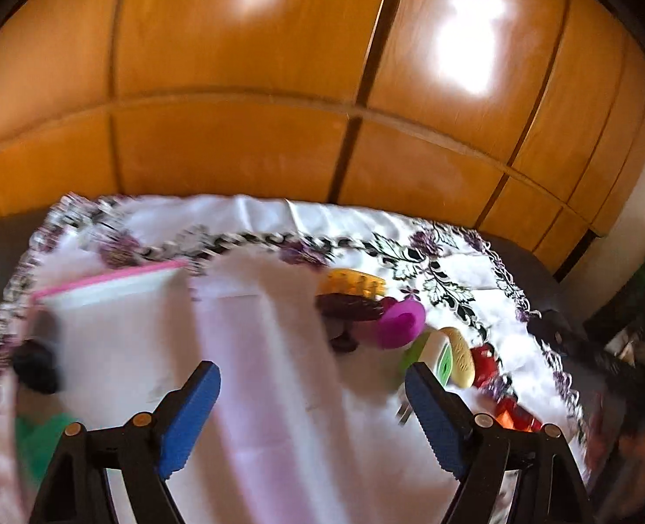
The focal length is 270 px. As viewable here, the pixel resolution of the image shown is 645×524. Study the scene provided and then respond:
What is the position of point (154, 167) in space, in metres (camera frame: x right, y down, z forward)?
(-0.267, -0.162, 0.356)

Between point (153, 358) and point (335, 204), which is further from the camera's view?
point (335, 204)

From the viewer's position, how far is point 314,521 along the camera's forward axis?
12.3 centimetres

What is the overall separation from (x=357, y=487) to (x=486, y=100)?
0.605m

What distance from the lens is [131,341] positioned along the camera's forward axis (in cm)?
18.5

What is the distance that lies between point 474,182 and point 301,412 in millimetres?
561

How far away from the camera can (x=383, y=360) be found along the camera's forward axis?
248 millimetres

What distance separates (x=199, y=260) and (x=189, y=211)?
105 mm

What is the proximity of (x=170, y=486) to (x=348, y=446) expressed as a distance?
141 mm

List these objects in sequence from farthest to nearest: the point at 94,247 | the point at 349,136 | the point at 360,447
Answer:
1. the point at 349,136
2. the point at 94,247
3. the point at 360,447

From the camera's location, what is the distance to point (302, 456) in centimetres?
16.2

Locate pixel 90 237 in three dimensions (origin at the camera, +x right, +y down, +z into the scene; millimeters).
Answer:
(-304, -43, 258)

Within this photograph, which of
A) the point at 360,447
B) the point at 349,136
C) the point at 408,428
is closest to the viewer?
the point at 360,447

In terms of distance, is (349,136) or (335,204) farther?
(335,204)

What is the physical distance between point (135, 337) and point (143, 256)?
0.365 ft

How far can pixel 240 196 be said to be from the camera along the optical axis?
1.290 feet

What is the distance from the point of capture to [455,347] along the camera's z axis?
253 mm

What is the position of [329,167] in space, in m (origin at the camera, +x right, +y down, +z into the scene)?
(0.013, -0.162, 0.440)

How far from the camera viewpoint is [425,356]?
212mm

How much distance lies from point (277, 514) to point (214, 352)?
0.142 metres

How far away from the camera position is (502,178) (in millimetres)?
513

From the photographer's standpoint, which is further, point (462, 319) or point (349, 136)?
point (349, 136)

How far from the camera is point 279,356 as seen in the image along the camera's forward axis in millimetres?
222
